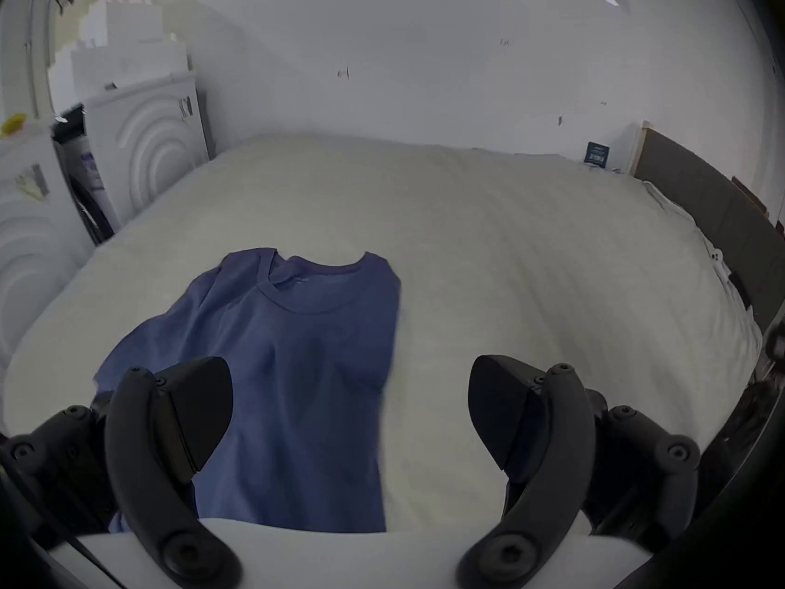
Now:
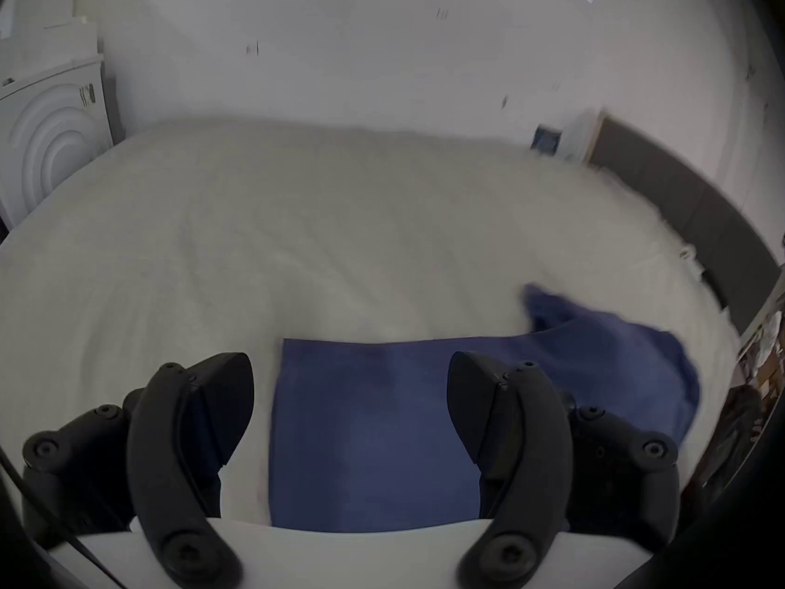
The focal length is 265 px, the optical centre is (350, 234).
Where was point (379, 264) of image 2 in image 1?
[492, 251]
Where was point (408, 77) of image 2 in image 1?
[477, 102]
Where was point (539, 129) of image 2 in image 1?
[590, 145]
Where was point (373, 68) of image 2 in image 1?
[448, 94]
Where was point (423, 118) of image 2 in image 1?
[490, 138]
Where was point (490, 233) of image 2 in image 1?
[558, 233]
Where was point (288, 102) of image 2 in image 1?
[375, 123]
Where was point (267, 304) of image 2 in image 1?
[429, 274]
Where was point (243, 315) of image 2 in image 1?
[416, 281]
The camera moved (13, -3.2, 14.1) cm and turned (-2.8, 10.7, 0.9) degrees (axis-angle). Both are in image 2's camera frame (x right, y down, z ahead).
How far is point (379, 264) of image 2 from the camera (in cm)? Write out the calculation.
Same point in image 1: (492, 251)
Lens distortion: too large to triangulate
Depth ≈ 31.6 cm
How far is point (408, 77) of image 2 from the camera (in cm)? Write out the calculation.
Same point in image 1: (477, 102)
Lens distortion: too large to triangulate
Depth ≈ 83.2 cm
